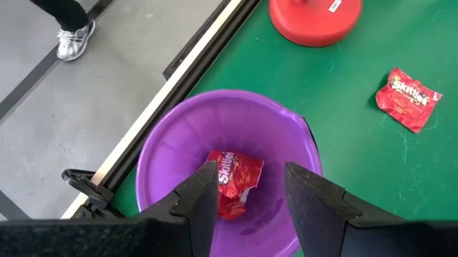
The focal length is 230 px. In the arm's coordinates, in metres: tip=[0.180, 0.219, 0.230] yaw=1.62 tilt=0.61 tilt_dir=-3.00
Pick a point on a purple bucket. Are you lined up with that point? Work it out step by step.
Purple bucket: at (226, 120)
Where the gripper would land if lowered vertically: (250, 183)
Gap right in the picture ≈ -0.026 m
Gap up in the picture ≈ 0.070 m
Picture right, in the arm's axes = (cos(yaw), sin(yaw)) = (cos(1.62), sin(1.62)) = (-0.049, 0.999)
Picture up, in the arm's axes = (-sin(yaw), cos(yaw)) = (-0.999, -0.049)
Move = gap right × picture right + gap up × picture up = -0.026 × (-0.049, 0.999) + 0.070 × (-0.999, -0.049) = (-0.069, -0.029) m
Goal = tip + move = (0.180, 0.219) + (-0.069, -0.029) = (0.111, 0.190) m
Distance to move = √((-0.069)² + (-0.029)²) = 0.075 m
Lined up (within 0.02 m)? 0.075 ≥ 0.02, so no
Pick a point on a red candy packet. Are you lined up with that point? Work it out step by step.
Red candy packet: at (239, 168)
Where the gripper would land if lowered vertically: (250, 183)
Gap right in the picture ≈ -0.013 m
Gap up in the picture ≈ 0.021 m
Picture right, in the arm's axes = (cos(yaw), sin(yaw)) = (cos(1.62), sin(1.62)) = (-0.049, 0.999)
Picture up, in the arm's axes = (-sin(yaw), cos(yaw)) = (-0.999, -0.049)
Move = gap right × picture right + gap up × picture up = -0.013 × (-0.049, 0.999) + 0.021 × (-0.999, -0.049) = (-0.020, -0.014) m
Goal = tip + move = (0.180, 0.219) + (-0.020, -0.014) = (0.160, 0.205) m
Distance to move = √((-0.020)² + (-0.014)²) = 0.024 m
Lined up (within 0.02 m)? 0.024 ≥ 0.02, so no
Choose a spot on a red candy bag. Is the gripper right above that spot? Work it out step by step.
Red candy bag: at (408, 100)
Where the gripper would land if lowered vertically: (250, 183)
Gap right in the picture ≈ 0.241 m
Gap up in the picture ≈ 0.122 m
Picture right, in the arm's axes = (cos(yaw), sin(yaw)) = (cos(1.62), sin(1.62)) = (-0.049, 0.999)
Picture up, in the arm's axes = (-sin(yaw), cos(yaw)) = (-0.999, -0.049)
Move = gap right × picture right + gap up × picture up = 0.241 × (-0.049, 0.999) + 0.122 × (-0.999, -0.049) = (-0.134, 0.235) m
Goal = tip + move = (0.180, 0.219) + (-0.134, 0.235) = (0.046, 0.454) m
Distance to move = √((-0.134)² + 0.235²) = 0.271 m
Lined up (within 0.02 m)? 0.271 ≥ 0.02, so no
